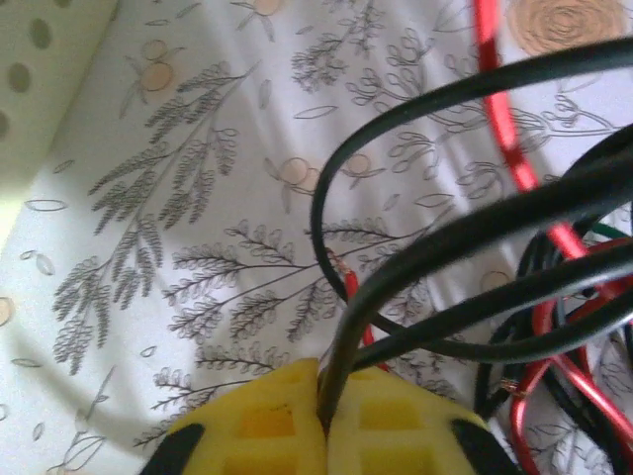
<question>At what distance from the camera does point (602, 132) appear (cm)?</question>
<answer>Around 12.1 centimeters.</answer>
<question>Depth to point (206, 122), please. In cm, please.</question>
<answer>Around 12.7 centimeters.</answer>
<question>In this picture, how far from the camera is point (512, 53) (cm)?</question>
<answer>Around 12.9 centimeters.</answer>
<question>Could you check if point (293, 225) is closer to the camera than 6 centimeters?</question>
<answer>Nope.</answer>
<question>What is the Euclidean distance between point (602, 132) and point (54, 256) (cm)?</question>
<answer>Around 17.6 centimeters.</answer>
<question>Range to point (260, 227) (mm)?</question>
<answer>Around 118 millimeters.</answer>
